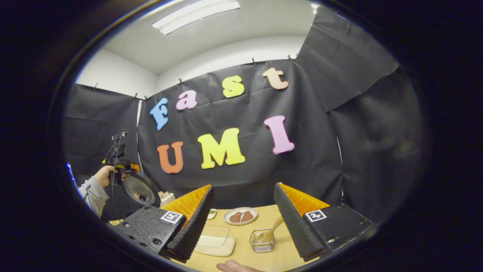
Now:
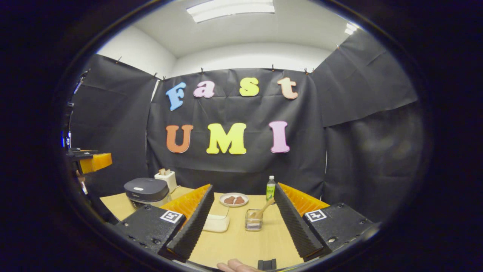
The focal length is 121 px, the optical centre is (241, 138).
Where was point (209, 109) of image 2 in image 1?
[196, 120]
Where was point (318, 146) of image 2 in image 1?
[326, 135]
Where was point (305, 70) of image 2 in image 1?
[288, 57]
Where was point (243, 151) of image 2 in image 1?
[242, 159]
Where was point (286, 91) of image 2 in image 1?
[274, 82]
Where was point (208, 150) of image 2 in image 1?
[203, 165]
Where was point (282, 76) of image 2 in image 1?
[265, 68]
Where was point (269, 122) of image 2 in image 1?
[263, 121]
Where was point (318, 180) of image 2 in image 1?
[335, 174]
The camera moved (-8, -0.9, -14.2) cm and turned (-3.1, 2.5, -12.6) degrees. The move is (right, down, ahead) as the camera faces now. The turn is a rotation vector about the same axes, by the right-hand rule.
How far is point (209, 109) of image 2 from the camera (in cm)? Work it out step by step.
Same point in image 1: (196, 120)
Lens distortion: too large to triangulate
Depth by eye ≈ 110.8 cm
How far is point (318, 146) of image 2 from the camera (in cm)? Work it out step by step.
Same point in image 1: (326, 135)
Lens distortion: too large to triangulate
Depth by eye ≈ 93.1 cm
